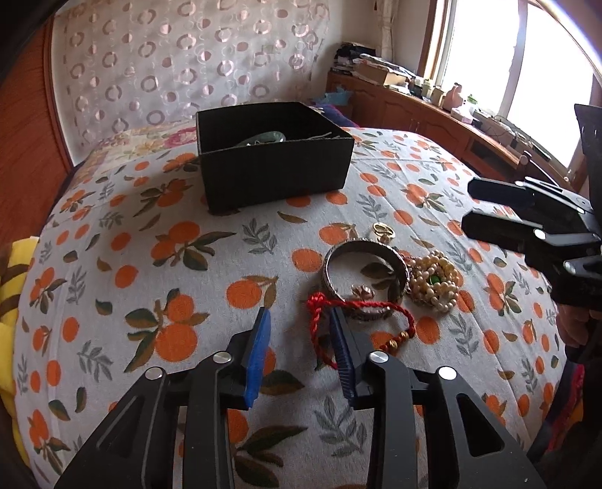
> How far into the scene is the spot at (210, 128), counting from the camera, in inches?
8.6in
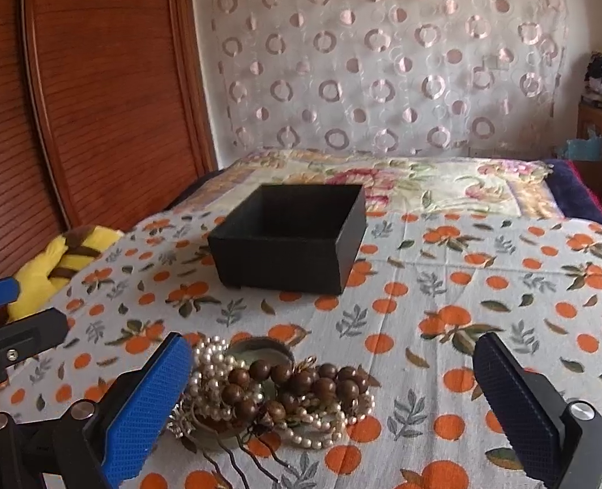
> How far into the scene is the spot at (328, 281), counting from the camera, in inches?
11.7in
